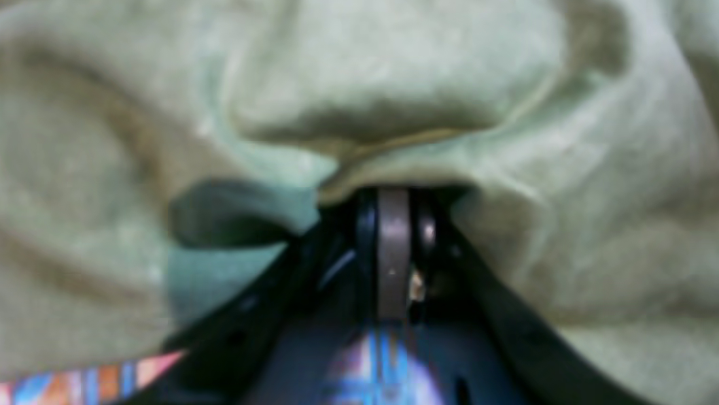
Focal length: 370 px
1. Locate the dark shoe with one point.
This image doesn't seem to have a dark shoe in it.
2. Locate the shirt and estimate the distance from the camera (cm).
x=385, y=71, 9.9 cm
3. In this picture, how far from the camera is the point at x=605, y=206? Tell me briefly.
Estimated at 11.8 cm.
